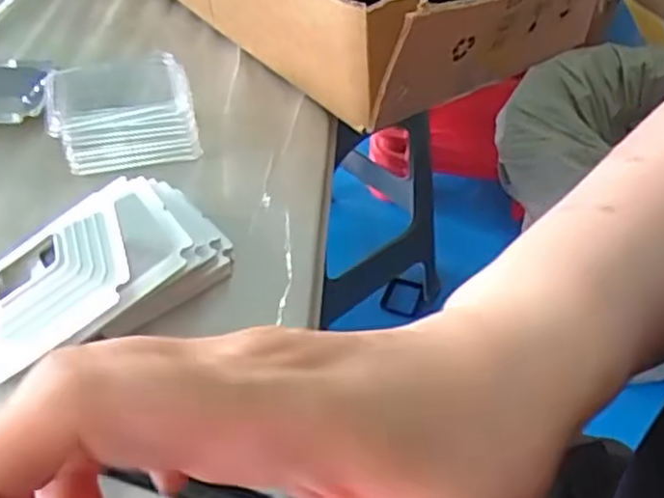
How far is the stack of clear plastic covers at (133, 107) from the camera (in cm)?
39.9
